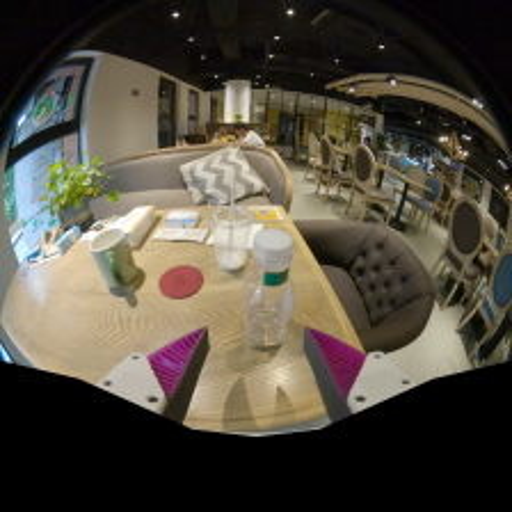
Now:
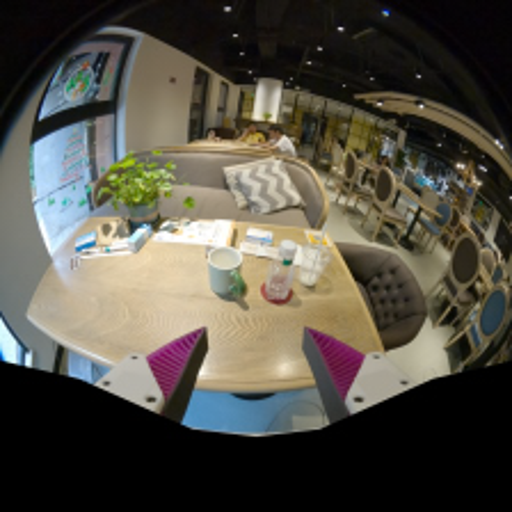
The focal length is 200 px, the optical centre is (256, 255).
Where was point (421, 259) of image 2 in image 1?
[416, 238]
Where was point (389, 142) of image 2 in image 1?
[368, 129]
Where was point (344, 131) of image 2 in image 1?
[320, 125]
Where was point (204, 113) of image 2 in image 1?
[175, 123]
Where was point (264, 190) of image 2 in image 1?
[219, 181]
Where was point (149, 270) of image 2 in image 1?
[65, 270]
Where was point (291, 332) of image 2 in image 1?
hidden
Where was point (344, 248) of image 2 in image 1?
[311, 225]
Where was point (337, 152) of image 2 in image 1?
[312, 141]
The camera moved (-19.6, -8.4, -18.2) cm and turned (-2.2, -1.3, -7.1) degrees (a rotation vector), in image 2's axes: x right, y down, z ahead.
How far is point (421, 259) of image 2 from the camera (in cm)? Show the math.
In image 1: (416, 238)
Lens distortion: too large to triangulate
Depth ≈ 221.6 cm
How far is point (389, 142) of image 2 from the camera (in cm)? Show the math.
In image 1: (368, 129)
Lens distortion: too large to triangulate
Depth ≈ 468.5 cm
